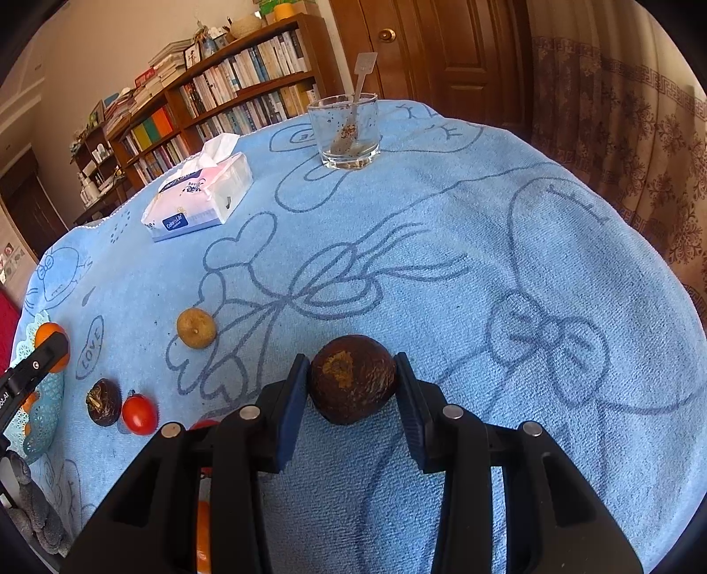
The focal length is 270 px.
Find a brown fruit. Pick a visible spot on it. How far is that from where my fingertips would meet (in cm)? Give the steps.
Where the fingertips would meet: at (353, 366), depth ≈ 12.9 cm
Brown fruit: at (352, 379), depth ≈ 10.3 cm
Ahead = object depth - fingertip depth = 10.3 - 12.9 = -2.6 cm
Right of the fingertips ≈ 0.0 cm
Down from the fingertips ≈ -0.2 cm
Straight-line distance = √(ahead² + right² + down²) = √((-2.6)² + 0.0² + (-0.2)²) = 2.6 cm
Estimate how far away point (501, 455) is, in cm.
6.2
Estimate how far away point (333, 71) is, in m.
0.895
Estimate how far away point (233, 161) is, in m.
0.260
